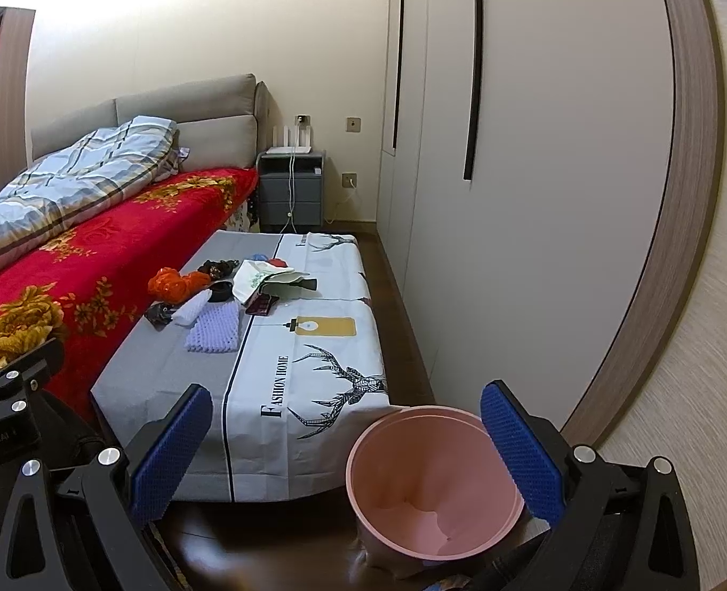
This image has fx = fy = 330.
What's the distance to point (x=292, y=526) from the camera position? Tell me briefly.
I'd estimate 52.9 cm.
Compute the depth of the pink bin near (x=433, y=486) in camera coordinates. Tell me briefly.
The pink bin near (x=433, y=486) sits about 53.2 cm away.
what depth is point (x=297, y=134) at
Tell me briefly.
The depth is 171.1 cm.
